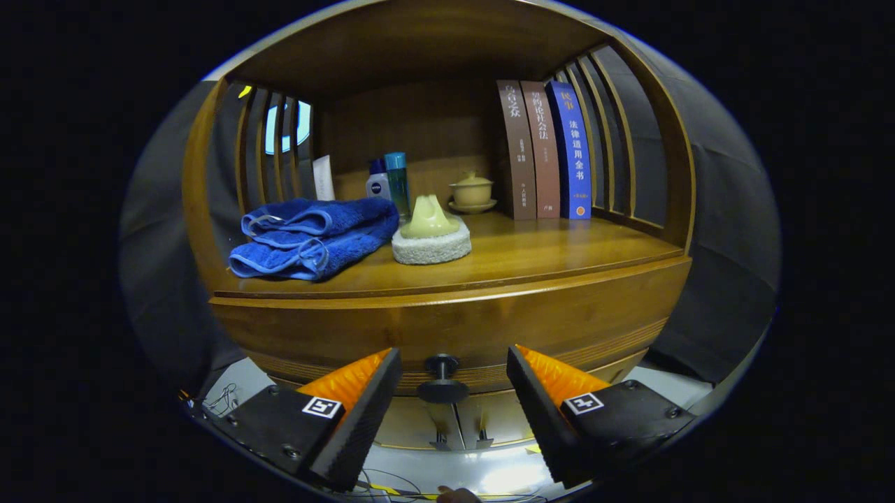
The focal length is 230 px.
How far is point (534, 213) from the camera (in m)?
0.316
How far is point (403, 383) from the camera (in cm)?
14.6
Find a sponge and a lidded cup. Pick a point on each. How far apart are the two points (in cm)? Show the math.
Sponge: at (431, 246), depth ≈ 18.2 cm
Lidded cup: at (472, 190), depth ≈ 36.3 cm
Gap in the image plane ≈ 13.1 cm
Depth gap = 36.3 − 18.2 = 18.1 cm
Total distance = √(gap in the image plane² + depth gap²) = √(13.1² + 18.1²) = 22.3 cm
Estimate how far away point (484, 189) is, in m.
0.369
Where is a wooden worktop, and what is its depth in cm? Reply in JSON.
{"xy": [559, 258], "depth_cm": 17.0}
